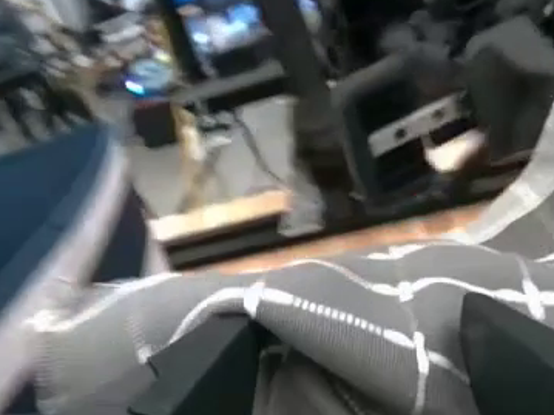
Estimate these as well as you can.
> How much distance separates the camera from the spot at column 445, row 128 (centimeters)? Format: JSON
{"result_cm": 23.1}
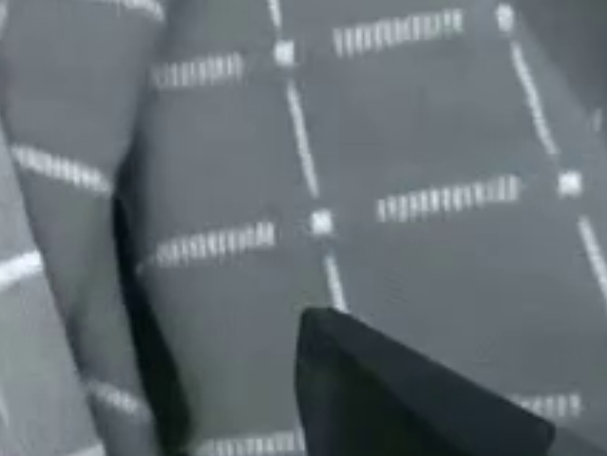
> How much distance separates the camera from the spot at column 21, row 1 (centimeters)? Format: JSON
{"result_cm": 14.6}
